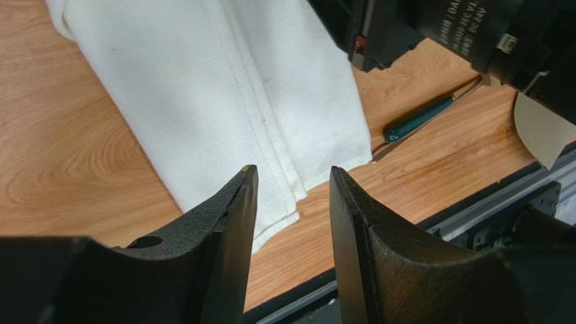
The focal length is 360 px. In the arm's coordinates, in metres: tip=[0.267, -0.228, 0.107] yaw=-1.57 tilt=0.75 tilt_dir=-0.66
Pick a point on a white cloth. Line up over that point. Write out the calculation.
White cloth: pixel (215, 58)
Where the gripper would land: (217, 117)
Error right in the picture ≈ 0.000 m
Error up in the picture ≈ 0.037 m
Picture right, in the arm's axes = (cos(yaw), sin(yaw)) = (cos(-1.57), sin(-1.57)) = (0.001, -1.000)
Picture up, in the arm's axes = (-sin(yaw), cos(yaw)) = (1.000, 0.001)
Move = error right × picture right + error up × picture up = 0.000 × (0.001, -1.000) + 0.037 × (1.000, 0.001) = (0.037, 0.000) m
Target = tip + move = (0.267, -0.228) + (0.037, 0.000) = (0.304, -0.228) m
Length of the move = √(0.037² + 0.000²) = 0.037 m
Already lined up (within 0.02 m)? 0.037 ≥ 0.02, so no
